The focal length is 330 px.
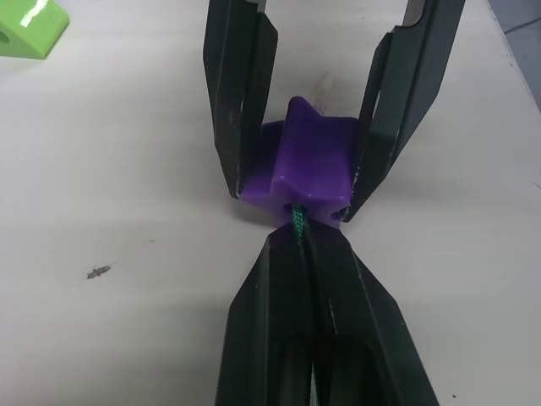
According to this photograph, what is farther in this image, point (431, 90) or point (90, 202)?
point (90, 202)

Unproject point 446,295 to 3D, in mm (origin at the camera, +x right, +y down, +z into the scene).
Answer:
(52, 27, 96)

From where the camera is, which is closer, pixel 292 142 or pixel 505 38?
pixel 292 142

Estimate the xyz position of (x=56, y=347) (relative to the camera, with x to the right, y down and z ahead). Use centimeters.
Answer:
(-6.0, 4.0, 9.2)

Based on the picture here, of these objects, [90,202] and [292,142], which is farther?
[90,202]

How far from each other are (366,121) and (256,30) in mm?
35

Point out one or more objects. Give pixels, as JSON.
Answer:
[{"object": "thin green lace", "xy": [297, 217]}]

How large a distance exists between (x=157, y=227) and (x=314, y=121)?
0.198 feet

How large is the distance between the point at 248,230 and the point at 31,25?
0.142 metres

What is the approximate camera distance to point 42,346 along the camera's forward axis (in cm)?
9.2

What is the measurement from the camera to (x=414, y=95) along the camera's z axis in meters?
0.078

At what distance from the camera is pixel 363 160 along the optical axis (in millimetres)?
85

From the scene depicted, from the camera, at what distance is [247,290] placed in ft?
0.228

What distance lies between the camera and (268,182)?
0.093 meters

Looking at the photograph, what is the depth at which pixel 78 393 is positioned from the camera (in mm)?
86

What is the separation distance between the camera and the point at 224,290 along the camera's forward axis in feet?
0.322

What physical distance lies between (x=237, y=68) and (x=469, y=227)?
0.287 ft

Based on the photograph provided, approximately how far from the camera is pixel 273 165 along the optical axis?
0.314ft
